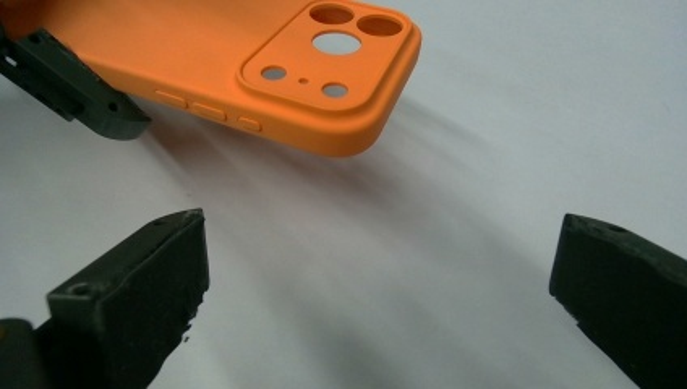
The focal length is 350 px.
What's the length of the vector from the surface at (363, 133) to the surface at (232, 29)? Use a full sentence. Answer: The surface at (232, 29) lies at a distance from the surface at (363, 133) of about 2.7 in.
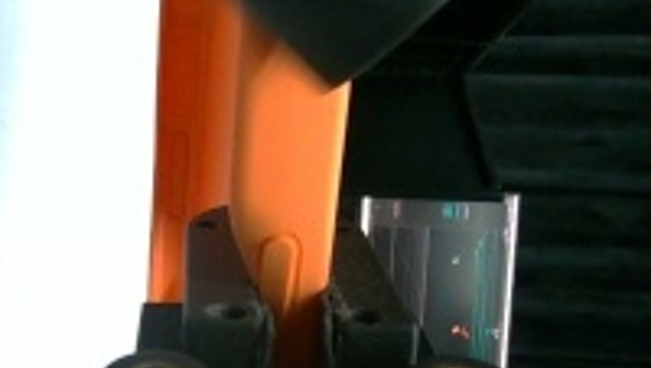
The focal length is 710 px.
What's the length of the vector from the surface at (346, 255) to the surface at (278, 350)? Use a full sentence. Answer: The surface at (278, 350) lies at a distance from the surface at (346, 255) of about 0.6 in.
